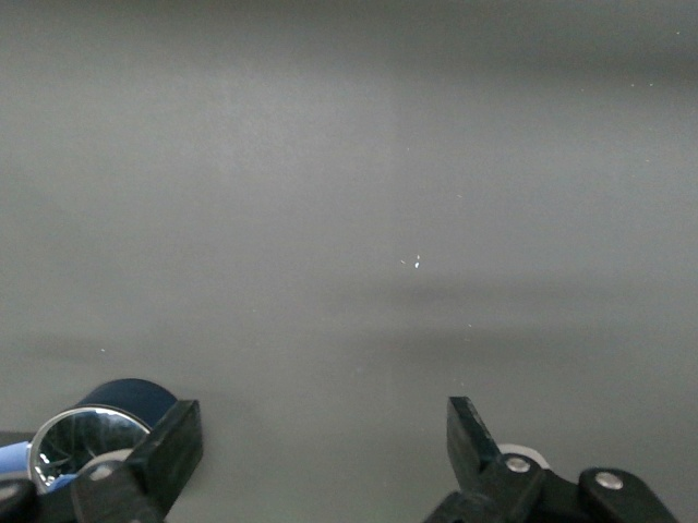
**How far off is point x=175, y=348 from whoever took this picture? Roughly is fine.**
0.58 meters.

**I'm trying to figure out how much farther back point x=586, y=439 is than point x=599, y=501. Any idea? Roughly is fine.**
0.51 meters.

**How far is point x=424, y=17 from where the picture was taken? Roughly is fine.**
0.50 meters.

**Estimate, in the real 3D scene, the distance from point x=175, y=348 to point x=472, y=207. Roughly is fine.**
0.44 meters.

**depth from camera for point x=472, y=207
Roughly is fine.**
0.54 meters.

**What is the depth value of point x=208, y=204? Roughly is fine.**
0.54 meters.

